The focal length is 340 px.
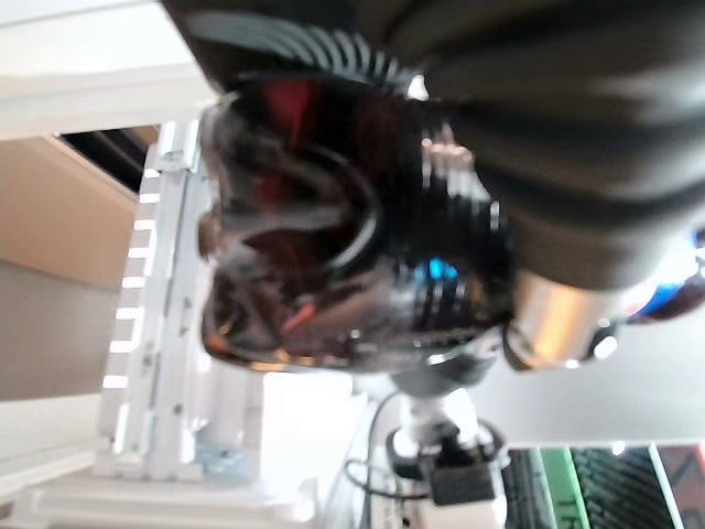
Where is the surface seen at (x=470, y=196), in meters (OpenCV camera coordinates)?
(0.029, -0.023, 0.091)

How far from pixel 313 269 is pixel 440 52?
0.06 metres

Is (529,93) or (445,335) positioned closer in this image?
(529,93)

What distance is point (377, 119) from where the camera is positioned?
91 mm

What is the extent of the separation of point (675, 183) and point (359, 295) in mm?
67

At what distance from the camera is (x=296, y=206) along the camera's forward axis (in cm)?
9.1

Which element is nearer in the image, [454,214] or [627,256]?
[627,256]

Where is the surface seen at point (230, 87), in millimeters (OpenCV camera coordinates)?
(-30, -46, 82)

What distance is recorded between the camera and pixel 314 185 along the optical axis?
0.09 m

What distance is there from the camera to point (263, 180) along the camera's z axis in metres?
0.09

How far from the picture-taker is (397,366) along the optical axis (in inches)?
4.10

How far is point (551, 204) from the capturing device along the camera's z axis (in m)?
0.06

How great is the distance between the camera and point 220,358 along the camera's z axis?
0.325 feet

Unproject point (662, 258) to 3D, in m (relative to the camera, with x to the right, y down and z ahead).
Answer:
(0.056, -0.005, 0.064)

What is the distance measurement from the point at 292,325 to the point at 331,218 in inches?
1.22

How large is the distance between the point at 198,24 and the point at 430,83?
5.1 centimetres

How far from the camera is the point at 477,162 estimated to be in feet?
0.22

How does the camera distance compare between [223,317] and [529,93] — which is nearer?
[529,93]

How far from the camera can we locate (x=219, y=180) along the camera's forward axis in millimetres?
92

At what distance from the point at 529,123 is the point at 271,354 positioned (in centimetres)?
8.0
